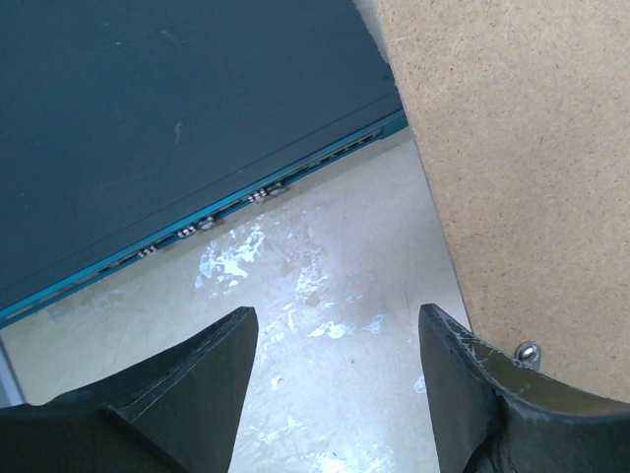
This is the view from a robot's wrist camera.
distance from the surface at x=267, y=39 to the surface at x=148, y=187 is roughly 16.1 cm
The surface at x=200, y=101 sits 37.2 cm from the camera.
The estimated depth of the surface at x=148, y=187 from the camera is 37.2 cm.
